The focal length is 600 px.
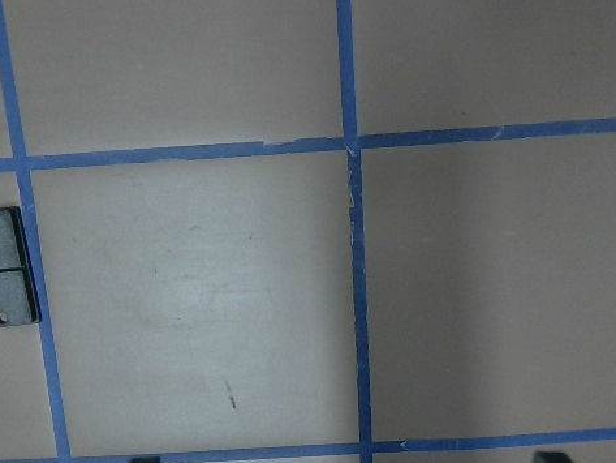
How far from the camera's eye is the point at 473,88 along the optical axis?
427mm

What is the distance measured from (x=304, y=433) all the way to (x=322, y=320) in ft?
0.31

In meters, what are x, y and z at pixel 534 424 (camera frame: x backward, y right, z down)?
(-0.472, 0.178, 0.152)

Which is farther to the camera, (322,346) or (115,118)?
(322,346)

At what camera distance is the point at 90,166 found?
434 mm

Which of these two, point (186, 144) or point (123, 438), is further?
point (123, 438)

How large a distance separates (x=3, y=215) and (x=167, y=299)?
13.1 centimetres

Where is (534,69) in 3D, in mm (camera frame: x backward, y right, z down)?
(-425, 158, -112)

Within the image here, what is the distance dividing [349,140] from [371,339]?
15.1 centimetres

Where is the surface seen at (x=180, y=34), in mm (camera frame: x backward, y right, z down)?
(-418, -88, -136)

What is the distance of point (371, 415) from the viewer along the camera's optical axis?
47.0 cm

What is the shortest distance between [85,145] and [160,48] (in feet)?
0.29

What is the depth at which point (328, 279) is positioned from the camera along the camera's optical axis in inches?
17.73

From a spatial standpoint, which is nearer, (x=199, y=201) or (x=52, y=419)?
(x=199, y=201)

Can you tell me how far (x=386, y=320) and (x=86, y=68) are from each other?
0.927ft

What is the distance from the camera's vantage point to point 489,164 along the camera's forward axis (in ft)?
1.43

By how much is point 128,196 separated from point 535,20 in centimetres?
31.1

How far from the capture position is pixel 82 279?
0.45 metres

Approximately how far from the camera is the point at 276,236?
44.4 cm

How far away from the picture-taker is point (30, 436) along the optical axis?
471 millimetres

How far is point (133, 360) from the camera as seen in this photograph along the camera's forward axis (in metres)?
0.46
